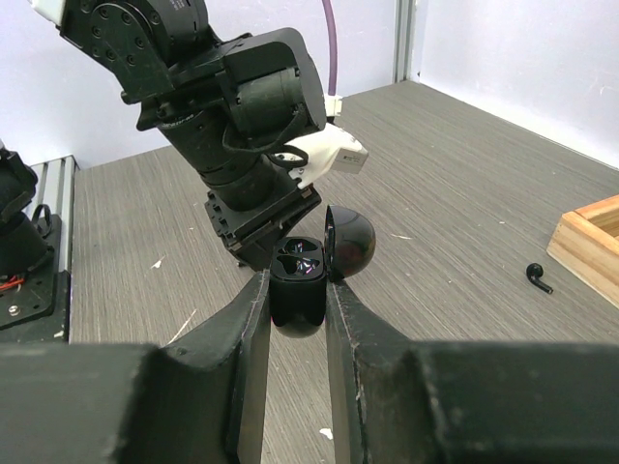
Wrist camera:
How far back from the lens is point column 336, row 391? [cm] 9.7 cm
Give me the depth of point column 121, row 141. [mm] 723 mm
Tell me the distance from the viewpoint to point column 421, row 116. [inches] 27.4 in
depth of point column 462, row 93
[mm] 758 mm
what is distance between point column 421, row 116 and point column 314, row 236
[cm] 37.9 cm
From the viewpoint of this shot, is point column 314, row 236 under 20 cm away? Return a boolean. false
